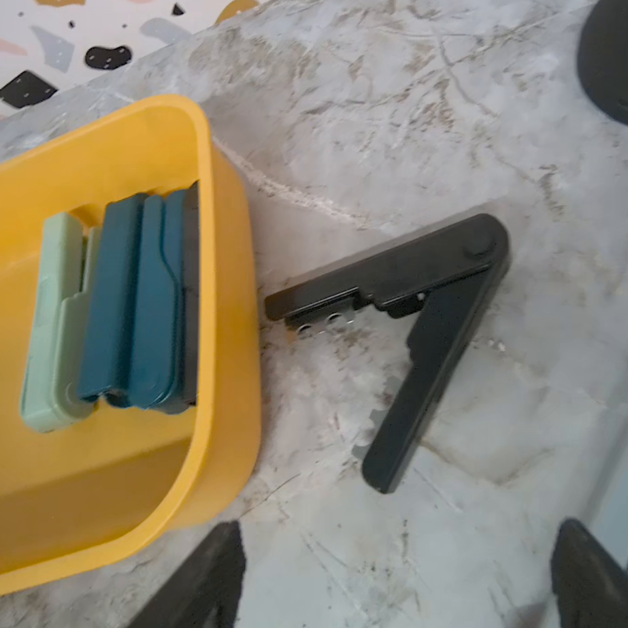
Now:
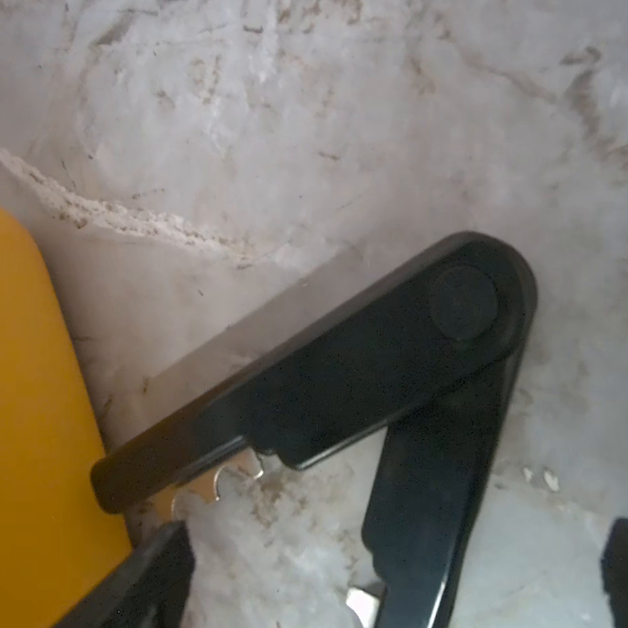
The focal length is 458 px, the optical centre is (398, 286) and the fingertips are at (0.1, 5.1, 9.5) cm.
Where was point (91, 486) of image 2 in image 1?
[263, 307]
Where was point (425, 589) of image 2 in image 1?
[431, 372]
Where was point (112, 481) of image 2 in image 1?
[276, 305]
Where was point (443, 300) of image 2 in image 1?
[469, 236]
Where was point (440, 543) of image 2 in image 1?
[442, 352]
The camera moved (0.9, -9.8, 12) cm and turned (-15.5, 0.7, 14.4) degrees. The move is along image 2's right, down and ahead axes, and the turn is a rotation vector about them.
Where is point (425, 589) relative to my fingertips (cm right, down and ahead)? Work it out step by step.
In image 1: (431, 372)
Lens distortion: small
Corrected for the turn = (431, 372) rotated by (15.5, -0.7, -14.4) degrees = (430, 238)
Disparity in y = 238 - 589 = -351 px
Pixels from centre = 238 - 286 = -48 px
Depth = (focal length · move down - pixels from centre · move ahead) / disparity = (458 · (-9.8) - (-48) · 12) / (-351) = (-4488.4 - (-576)) / (-351) = -3912.4 / (-351) = 11.1 cm
Right of the camera ≈ 0.7 cm
Down from the camera ≈ 6.9 cm
Offset = (right, down, depth) - fingertips = (0.7, 6.9, 11.1) - (0.1, 5.1, 9.5) = (0.6, 1.8, 1.6) cm
Is that point where the fingertips would close? no
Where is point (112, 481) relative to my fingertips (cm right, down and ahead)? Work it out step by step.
In image 1: (276, 305)
Lens distortion: small
Corrected for the turn = (276, 305) rotated by (15.5, -0.7, -14.4) degrees = (261, 212)
Disparity in y = 212 - 481 = -269 px
Pixels from centre = 212 - 286 = -74 px
Depth = (focal length · move down - pixels from centre · move ahead) / disparity = (458 · (-9.8) - (-74) · 12) / (-269) = (-4488.4 - (-888)) / (-269) = -3600.4 / (-269) = 13.4 cm
Right of the camera ≈ -8.4 cm
Down from the camera ≈ 5.3 cm
Offset = (right, down, depth) - fingertips = (-8.4, 5.3, 13.4) - (0.1, 5.1, 9.5) = (-8.5, 0.2, 3.9) cm
Is that point where the fingertips would close? no
